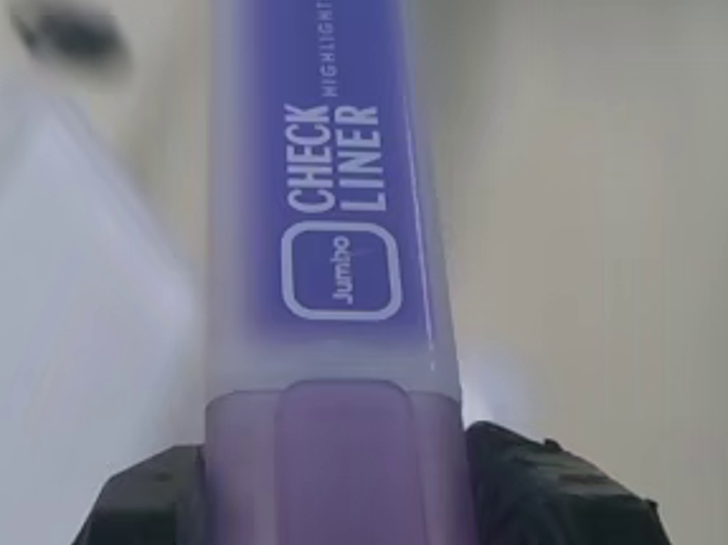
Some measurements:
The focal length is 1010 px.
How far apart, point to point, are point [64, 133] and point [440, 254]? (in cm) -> 25.7 cm
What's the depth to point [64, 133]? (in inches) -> 13.5 in
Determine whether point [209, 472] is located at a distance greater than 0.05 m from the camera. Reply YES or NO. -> YES
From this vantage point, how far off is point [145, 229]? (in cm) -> 31.4 cm
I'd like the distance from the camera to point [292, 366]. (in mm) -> 102 mm
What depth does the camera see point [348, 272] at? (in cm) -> 10.9 cm
